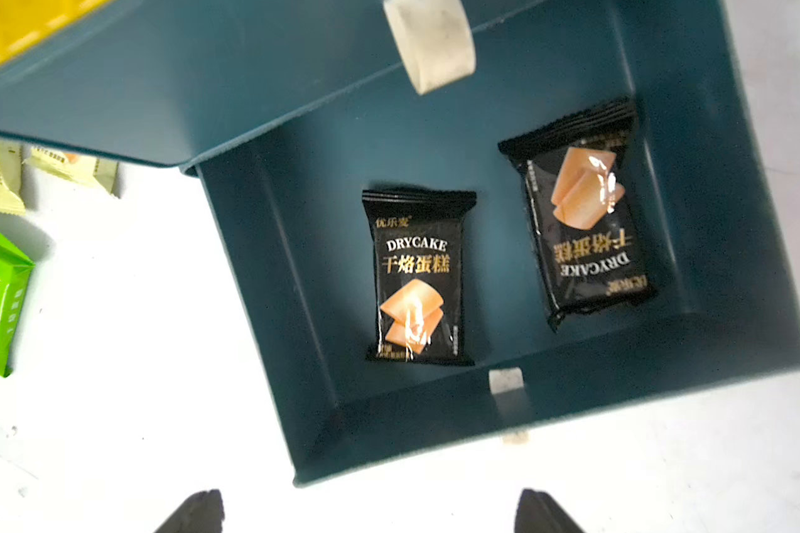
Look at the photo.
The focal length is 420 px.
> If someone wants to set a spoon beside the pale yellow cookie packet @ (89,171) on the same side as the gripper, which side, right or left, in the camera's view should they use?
Right
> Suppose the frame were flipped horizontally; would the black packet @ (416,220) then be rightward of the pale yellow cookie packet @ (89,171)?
No
